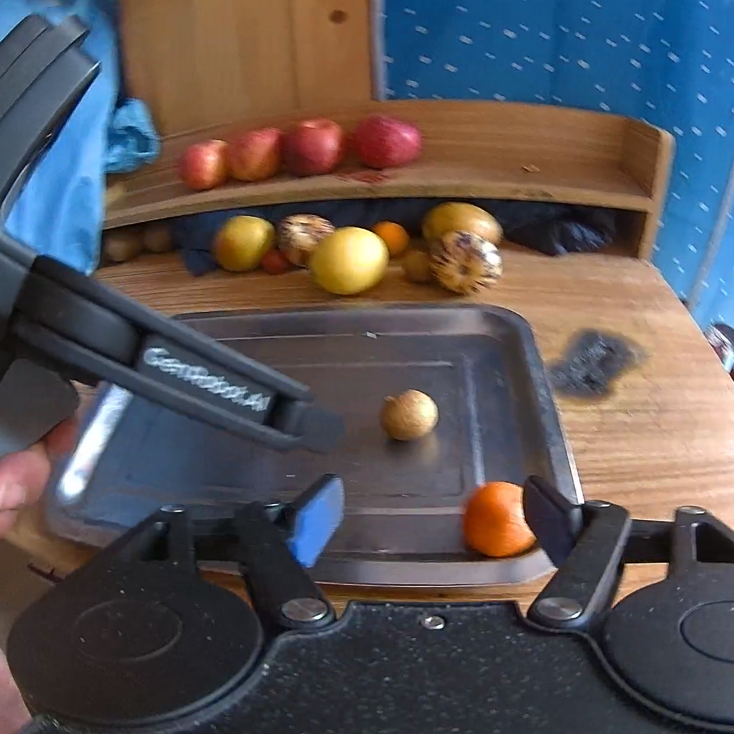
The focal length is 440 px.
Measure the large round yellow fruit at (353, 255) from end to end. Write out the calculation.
Physical size ≈ 5.9 cm
Endpoints: (329, 292), (370, 231)
Apparent size = sqrt((370 - 329)^2 + (292 - 231)^2) = 73 px
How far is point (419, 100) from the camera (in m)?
0.409
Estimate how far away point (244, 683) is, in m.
0.040
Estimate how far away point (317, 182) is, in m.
0.396
